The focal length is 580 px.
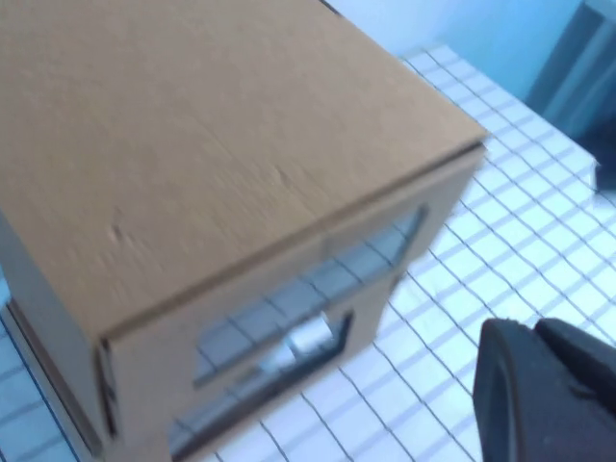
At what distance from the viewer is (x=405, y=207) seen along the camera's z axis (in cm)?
37.3

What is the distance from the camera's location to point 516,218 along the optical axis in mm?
747

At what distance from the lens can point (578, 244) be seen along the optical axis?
73.2cm

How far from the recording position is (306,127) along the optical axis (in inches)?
14.62

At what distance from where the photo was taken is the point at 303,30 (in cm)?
43.5

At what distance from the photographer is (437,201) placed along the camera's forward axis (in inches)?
15.73

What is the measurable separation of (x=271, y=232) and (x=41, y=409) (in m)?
0.35

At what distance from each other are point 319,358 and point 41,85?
1.025 feet

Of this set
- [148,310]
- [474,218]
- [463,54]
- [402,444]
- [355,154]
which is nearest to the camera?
[148,310]

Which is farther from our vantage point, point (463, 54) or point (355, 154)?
point (463, 54)

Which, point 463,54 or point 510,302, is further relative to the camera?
point 463,54

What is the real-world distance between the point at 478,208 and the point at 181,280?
541mm

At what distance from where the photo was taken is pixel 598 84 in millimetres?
1193

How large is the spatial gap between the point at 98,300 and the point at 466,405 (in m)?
0.42

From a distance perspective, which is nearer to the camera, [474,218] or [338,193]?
[338,193]

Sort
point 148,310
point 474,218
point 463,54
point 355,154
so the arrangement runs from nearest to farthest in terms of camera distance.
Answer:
point 148,310 → point 355,154 → point 474,218 → point 463,54

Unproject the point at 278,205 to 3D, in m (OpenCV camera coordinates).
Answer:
(-0.018, -0.018, 0.328)

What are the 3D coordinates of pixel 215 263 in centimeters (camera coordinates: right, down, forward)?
(-4.8, 1.3, 29.9)

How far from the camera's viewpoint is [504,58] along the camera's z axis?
1.09 meters

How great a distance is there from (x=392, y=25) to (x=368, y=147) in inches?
21.80

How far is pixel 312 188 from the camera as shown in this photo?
34.0 centimetres

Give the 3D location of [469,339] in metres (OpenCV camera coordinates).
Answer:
(0.172, 0.110, 0.634)

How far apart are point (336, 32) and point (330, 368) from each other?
30.9 cm
